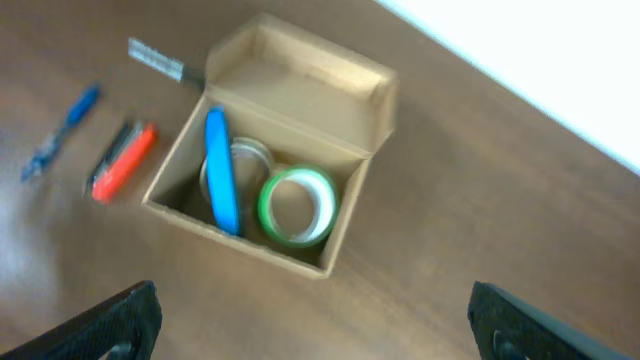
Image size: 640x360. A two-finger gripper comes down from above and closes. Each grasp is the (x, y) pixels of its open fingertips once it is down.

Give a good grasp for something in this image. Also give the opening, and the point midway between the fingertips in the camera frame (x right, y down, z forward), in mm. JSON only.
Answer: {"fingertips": [[102, 147], [144, 170]], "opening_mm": 60, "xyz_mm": [-244, -25, 406]}

